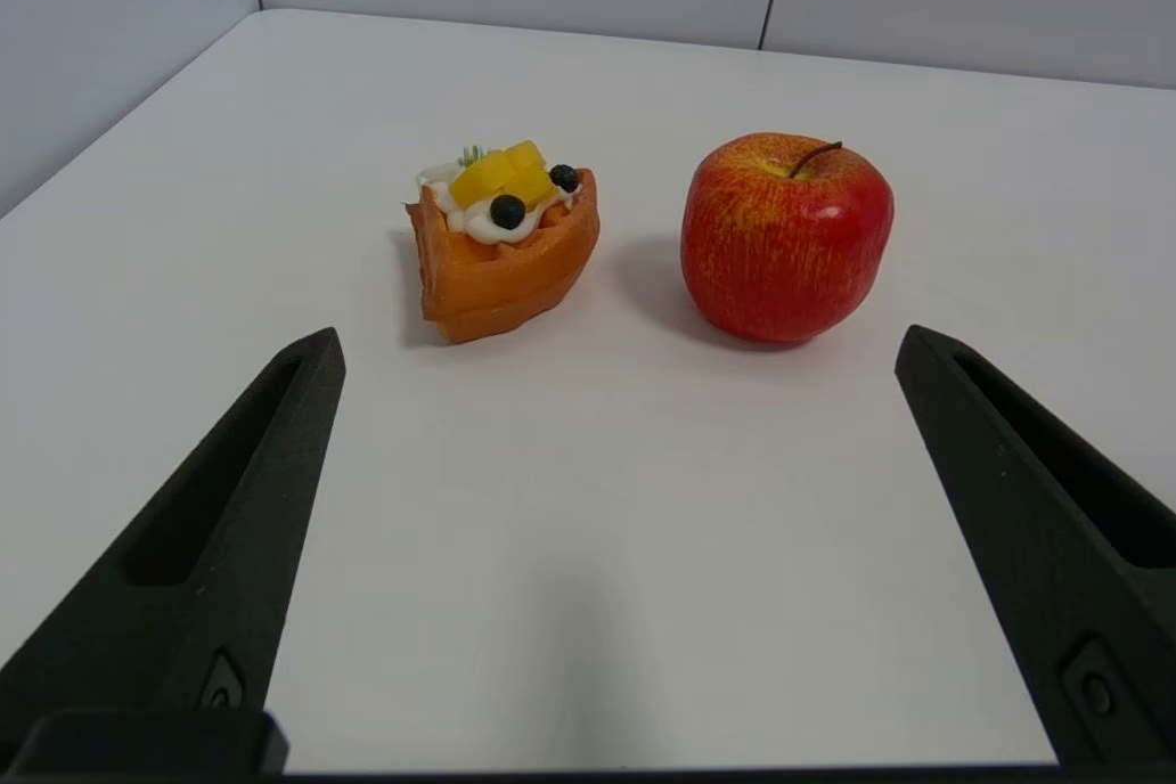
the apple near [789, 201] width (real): 7.3 centimeters
